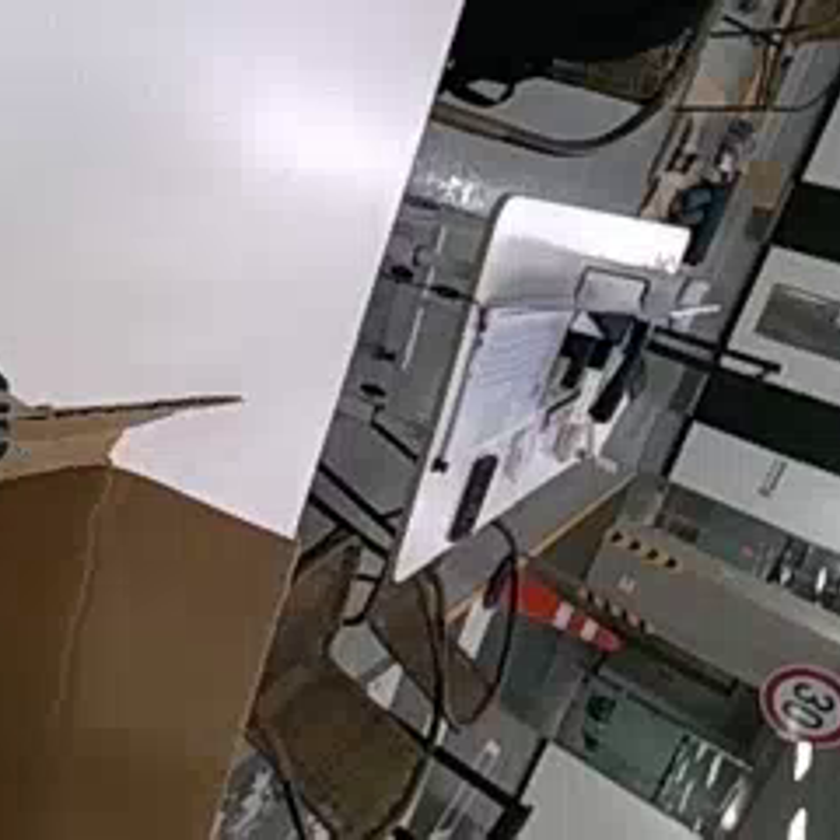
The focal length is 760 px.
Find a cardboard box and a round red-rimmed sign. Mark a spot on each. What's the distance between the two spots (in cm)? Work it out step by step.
Cardboard box: pixel (103, 589), depth ≈ 26.6 cm
Round red-rimmed sign: pixel (810, 698), depth ≈ 404.0 cm
Gap across the image ≈ 311.5 cm
Depth gap = 404.0 − 26.6 = 377.4 cm
Total distance = √(gap across the image² + depth gap²) = √(311.5² + 377.4²) = 489.3 cm
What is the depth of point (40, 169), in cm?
30.7
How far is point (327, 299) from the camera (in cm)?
50.6
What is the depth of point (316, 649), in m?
1.786
